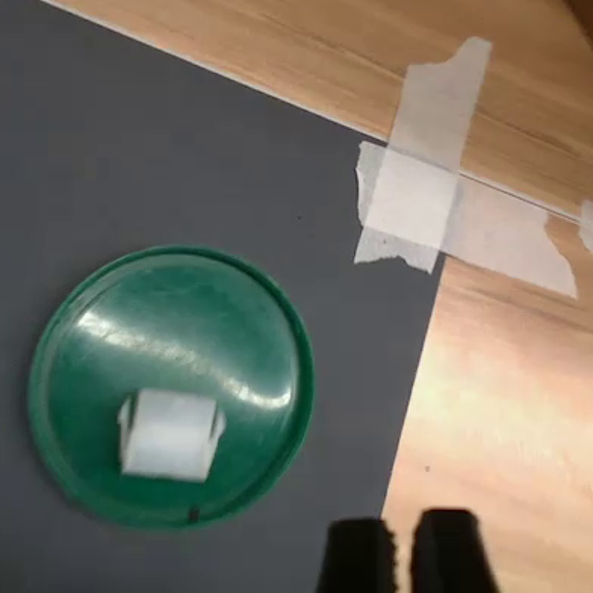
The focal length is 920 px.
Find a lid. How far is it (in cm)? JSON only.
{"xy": [171, 383], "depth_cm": 29.2}
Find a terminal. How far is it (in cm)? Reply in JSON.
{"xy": [165, 431], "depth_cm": 27.5}
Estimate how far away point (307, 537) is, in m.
0.306
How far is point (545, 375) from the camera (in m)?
0.350
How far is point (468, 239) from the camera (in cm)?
34.6
